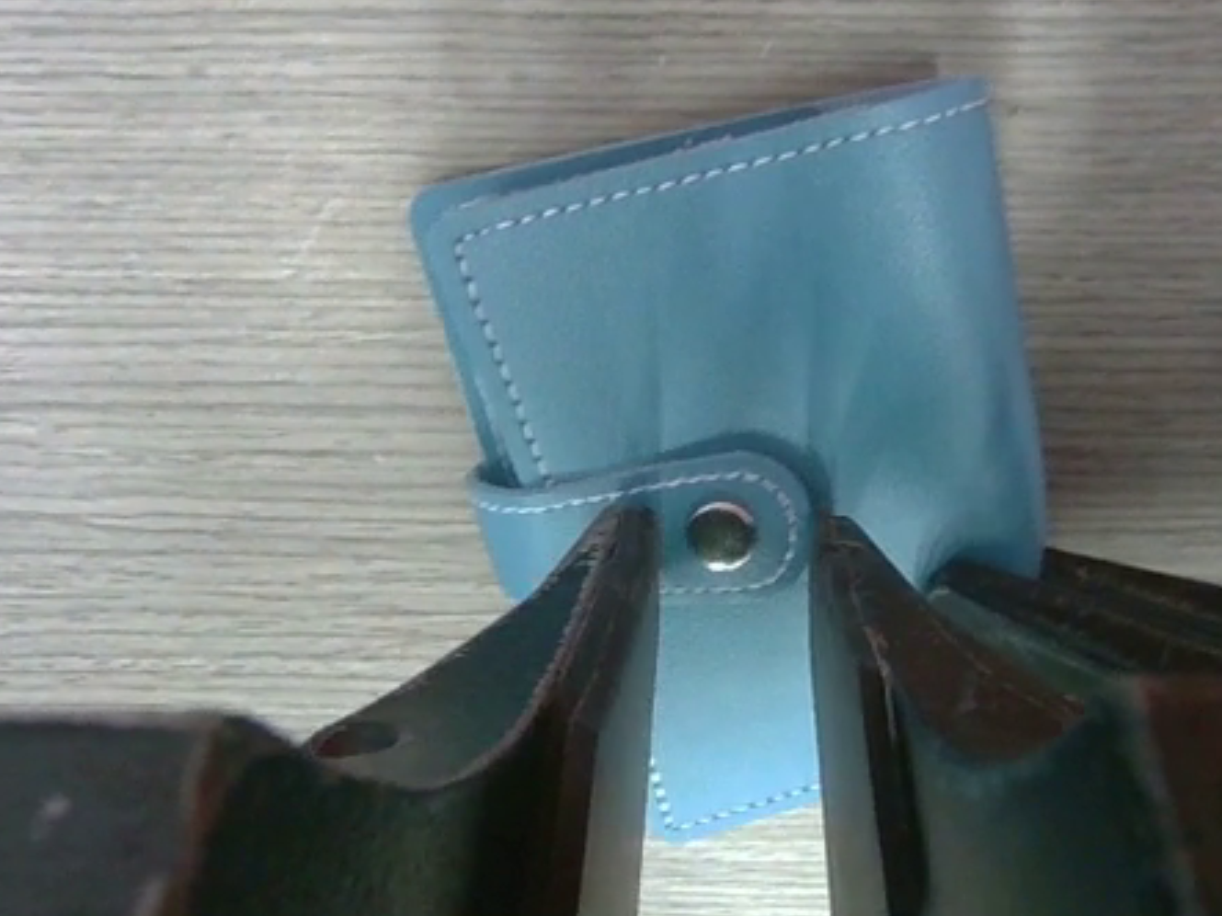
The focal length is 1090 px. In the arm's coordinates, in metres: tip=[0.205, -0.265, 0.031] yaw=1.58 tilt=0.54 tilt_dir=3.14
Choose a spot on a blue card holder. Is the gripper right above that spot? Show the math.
Blue card holder: at (743, 329)
Spot straight below the gripper: (731, 544)
Gap right in the image ≈ 0.001 m
Gap up in the image ≈ 0.031 m
Image right, in the arm's axes = (cos(yaw), sin(yaw)) = (cos(1.58), sin(1.58)) = (-0.009, 1.000)
Image up, in the arm's axes = (-sin(yaw), cos(yaw)) = (-1.000, -0.009)
Move = gap right × image right + gap up × image up = 0.001 × (-0.009, 1.000) + 0.031 × (-1.000, -0.009) = (-0.031, 0.001) m
New position = tip + move = (0.205, -0.265) + (-0.031, 0.001) = (0.174, -0.264) m
Length of the move = √((-0.031)² + 0.001²) = 0.031 m
Lined up (within 0.02 m)? 0.031 ≥ 0.02, so no
